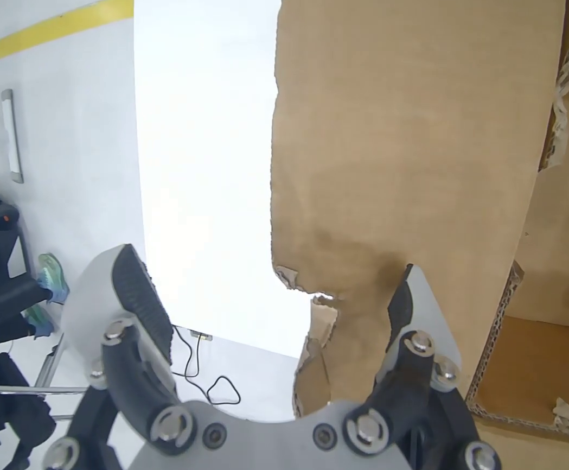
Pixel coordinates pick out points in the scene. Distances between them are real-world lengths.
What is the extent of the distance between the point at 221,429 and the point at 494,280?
134 mm

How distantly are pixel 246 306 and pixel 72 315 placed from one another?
0.935ft

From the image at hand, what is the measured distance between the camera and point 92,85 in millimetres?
1063

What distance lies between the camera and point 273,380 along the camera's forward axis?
1.086m

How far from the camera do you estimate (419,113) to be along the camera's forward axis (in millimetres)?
125

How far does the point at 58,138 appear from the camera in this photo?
45.81 inches

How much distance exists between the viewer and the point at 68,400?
153.9cm

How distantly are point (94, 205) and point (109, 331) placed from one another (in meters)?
1.390

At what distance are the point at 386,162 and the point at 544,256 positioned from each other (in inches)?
9.57

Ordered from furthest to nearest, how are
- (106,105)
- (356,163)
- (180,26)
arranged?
(106,105) → (180,26) → (356,163)

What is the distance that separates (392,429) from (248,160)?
30.2 centimetres

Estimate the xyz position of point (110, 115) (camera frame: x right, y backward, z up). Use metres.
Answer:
(-0.728, -1.059, 0.505)

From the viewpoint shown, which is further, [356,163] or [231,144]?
[231,144]

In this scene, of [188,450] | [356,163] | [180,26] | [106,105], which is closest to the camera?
[188,450]

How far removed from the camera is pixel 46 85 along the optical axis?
44.62 inches

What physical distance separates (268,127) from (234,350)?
3.429 feet

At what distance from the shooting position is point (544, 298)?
251mm

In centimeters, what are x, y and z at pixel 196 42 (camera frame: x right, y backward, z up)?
(-10.5, -30.9, 23.0)

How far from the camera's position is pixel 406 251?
123 millimetres

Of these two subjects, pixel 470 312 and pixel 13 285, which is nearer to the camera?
pixel 470 312

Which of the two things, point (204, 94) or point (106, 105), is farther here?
point (106, 105)

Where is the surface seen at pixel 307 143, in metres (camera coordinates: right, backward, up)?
(0.010, -0.120, 0.041)

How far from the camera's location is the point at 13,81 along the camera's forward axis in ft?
3.921
